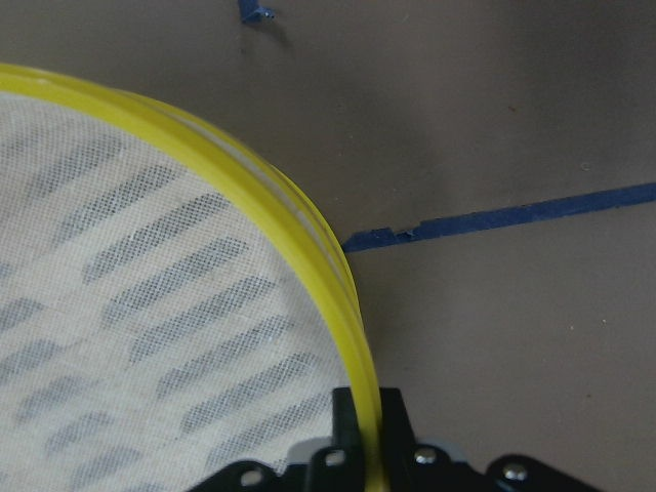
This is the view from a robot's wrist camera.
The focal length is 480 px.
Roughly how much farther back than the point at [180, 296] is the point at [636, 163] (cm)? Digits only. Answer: 8.9
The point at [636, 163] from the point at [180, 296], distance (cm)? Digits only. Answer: 23.9
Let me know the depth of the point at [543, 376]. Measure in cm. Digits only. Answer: 26.9
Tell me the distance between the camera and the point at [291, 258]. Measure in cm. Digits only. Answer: 13.0
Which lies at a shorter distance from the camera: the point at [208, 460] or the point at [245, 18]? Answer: point at [208, 460]
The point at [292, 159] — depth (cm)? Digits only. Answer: 25.1
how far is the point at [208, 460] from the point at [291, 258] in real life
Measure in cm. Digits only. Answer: 9.6
